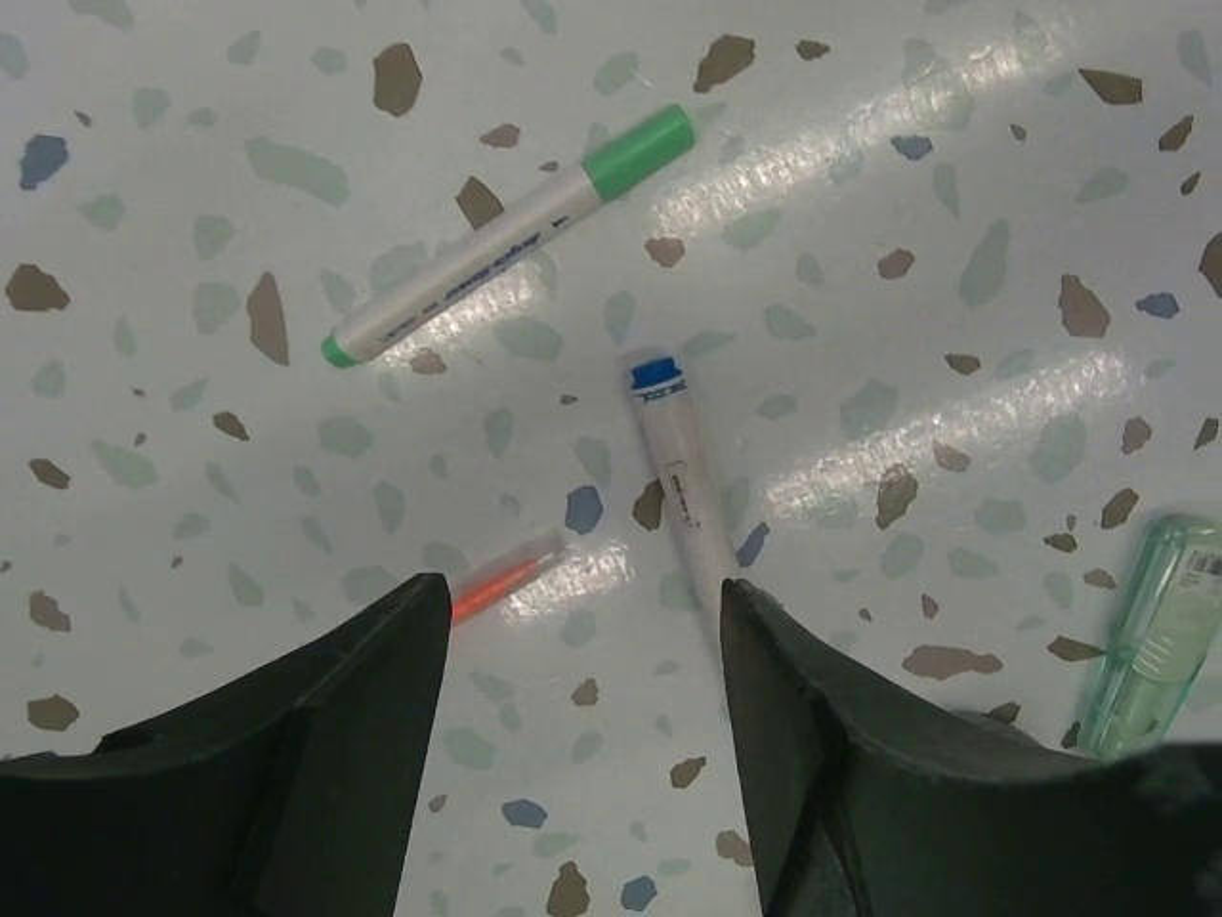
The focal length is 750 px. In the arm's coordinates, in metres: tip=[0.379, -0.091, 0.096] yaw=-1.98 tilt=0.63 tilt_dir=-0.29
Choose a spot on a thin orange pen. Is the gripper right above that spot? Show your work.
Thin orange pen: pixel (503, 577)
Spot straight below the gripper: (616, 484)
Gap right in the image ≈ -0.036 m
Gap up in the image ≈ -0.031 m
Image right, in the arm's axes = (cos(yaw), sin(yaw)) = (cos(-1.98), sin(-1.98)) = (-0.398, -0.917)
Image up, in the arm's axes = (-sin(yaw), cos(yaw)) = (0.917, -0.398)
Move = gap right × image right + gap up × image up = -0.036 × (-0.398, -0.917) + (-0.031) × (0.917, -0.398) = (-0.014, 0.045) m
New position = tip + move = (0.379, -0.091) + (-0.014, 0.045) = (0.365, -0.046) m
Length of the move = √((-0.014)² + 0.045²) = 0.047 m
Lined up (within 0.02 m)? 0.047 ≥ 0.02, so no
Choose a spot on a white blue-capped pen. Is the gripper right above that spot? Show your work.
White blue-capped pen: pixel (678, 469)
Spot straight below the gripper: (616, 484)
Gap right in the image ≈ 0.019 m
Gap up in the image ≈ 0.009 m
Image right, in the arm's axes = (cos(yaw), sin(yaw)) = (cos(-1.98), sin(-1.98)) = (-0.398, -0.917)
Image up, in the arm's axes = (-sin(yaw), cos(yaw)) = (0.917, -0.398)
Move = gap right × image right + gap up × image up = 0.019 × (-0.398, -0.917) + 0.009 × (0.917, -0.398) = (0.001, -0.021) m
New position = tip + move = (0.379, -0.091) + (0.001, -0.021) = (0.380, -0.112) m
Length of the move = √(0.001² + (-0.021)²) = 0.021 m
Lined up (within 0.02 m)? 0.021 ≥ 0.02, so no
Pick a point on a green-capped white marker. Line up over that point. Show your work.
Green-capped white marker: pixel (506, 234)
Spot straight below the gripper: (616, 484)
Gap right in the image ≈ -0.031 m
Gap up in the image ≈ 0.074 m
Image right, in the arm's axes = (cos(yaw), sin(yaw)) = (cos(-1.98), sin(-1.98)) = (-0.398, -0.917)
Image up, in the arm's axes = (-sin(yaw), cos(yaw)) = (0.917, -0.398)
Move = gap right × image right + gap up × image up = -0.031 × (-0.398, -0.917) + 0.074 × (0.917, -0.398) = (0.080, -0.001) m
New position = tip + move = (0.379, -0.091) + (0.080, -0.001) = (0.459, -0.092) m
Length of the move = √(0.080² + (-0.001)²) = 0.080 m
Lined up to begin with (within 0.02 m)? 0.080 ≥ 0.02, so no
